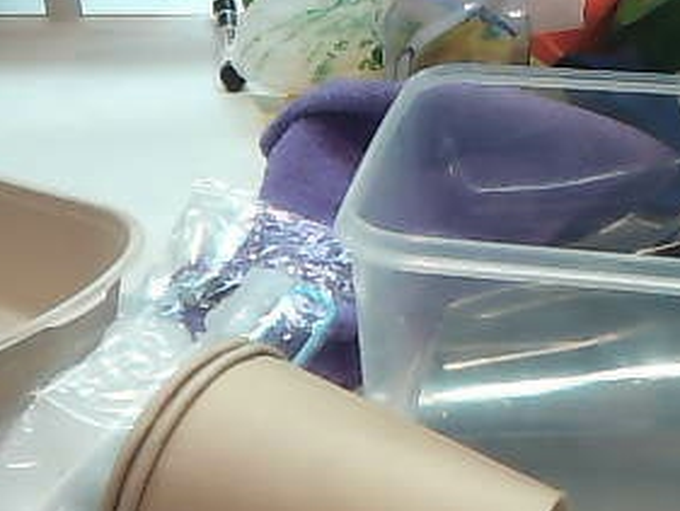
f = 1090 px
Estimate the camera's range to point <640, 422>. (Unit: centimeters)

Somewhere near 29.0cm.

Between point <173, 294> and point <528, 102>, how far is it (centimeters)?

I get 14.2cm.

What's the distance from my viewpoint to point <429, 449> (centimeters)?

Depth: 26.7cm.

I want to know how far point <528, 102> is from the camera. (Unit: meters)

The camera is 0.391m from point <528, 102>.

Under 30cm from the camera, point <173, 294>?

No.

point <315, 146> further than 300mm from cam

Yes.

